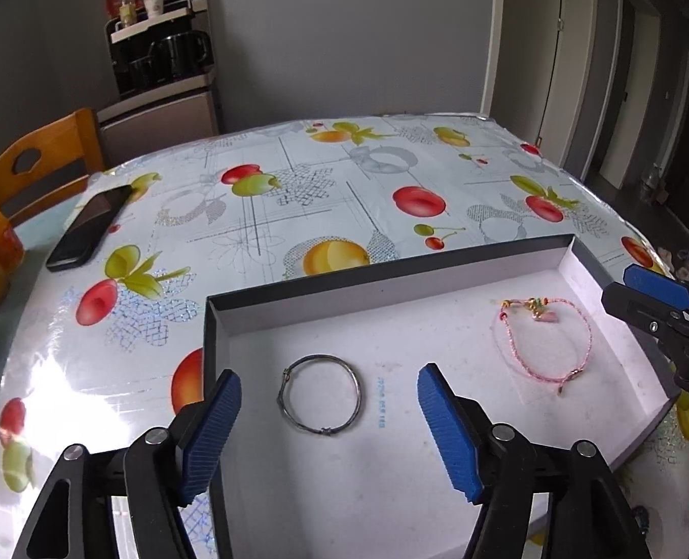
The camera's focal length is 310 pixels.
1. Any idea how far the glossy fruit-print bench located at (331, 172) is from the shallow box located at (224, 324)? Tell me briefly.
Roughly 9.3 inches in a straight line.
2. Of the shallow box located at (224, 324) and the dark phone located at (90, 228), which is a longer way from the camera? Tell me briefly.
That's the dark phone.
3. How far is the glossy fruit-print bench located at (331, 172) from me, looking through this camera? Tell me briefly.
It's 13.9 inches away.
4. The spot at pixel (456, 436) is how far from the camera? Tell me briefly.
Roughly 3.1 inches from the viewpoint.
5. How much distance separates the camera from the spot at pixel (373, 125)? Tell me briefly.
Around 18.7 inches.
